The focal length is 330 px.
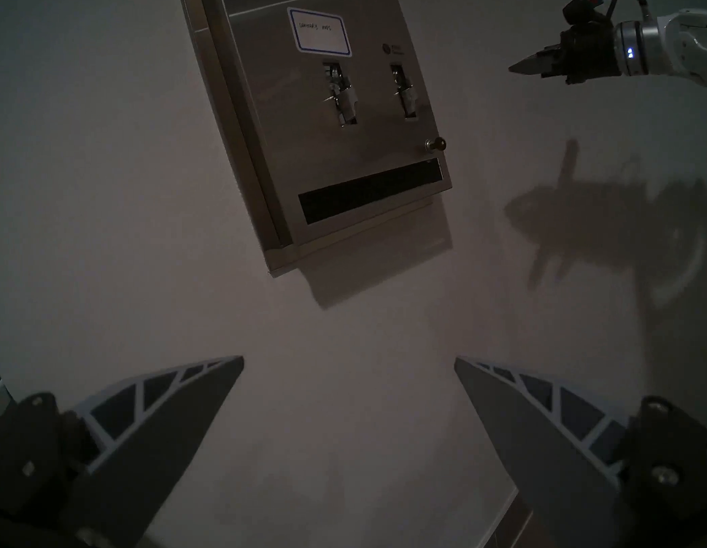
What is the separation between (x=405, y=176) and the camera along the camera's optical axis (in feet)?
1.561

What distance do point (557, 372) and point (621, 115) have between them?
598 mm

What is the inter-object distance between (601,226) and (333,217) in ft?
1.856

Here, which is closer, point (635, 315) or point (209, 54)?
point (209, 54)

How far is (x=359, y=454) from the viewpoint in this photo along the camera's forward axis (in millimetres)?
470

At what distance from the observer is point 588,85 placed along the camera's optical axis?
0.534 meters

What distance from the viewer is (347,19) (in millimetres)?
411

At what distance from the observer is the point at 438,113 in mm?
626

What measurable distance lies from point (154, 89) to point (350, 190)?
0.237 metres

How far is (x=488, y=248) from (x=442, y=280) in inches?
7.65

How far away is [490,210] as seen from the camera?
0.746 m

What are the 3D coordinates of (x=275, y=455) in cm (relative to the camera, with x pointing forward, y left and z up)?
(38.4, 9.5, -22.2)

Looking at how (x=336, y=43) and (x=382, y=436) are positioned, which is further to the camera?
(x=382, y=436)

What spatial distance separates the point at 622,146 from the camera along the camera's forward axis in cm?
52.9

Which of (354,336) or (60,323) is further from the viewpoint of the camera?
(354,336)

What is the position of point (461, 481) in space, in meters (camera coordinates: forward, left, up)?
(0.650, -0.229, -0.439)

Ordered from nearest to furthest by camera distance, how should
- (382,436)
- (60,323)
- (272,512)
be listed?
(60,323)
(272,512)
(382,436)

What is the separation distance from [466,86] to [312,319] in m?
0.633

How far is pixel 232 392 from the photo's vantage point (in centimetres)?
35.4

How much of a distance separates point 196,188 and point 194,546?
396 millimetres

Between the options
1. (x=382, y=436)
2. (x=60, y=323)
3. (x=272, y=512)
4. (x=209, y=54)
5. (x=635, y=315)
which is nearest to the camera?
(x=60, y=323)

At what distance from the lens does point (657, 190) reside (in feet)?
1.677

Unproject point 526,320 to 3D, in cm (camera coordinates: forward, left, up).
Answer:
(79.3, -43.1, -11.7)
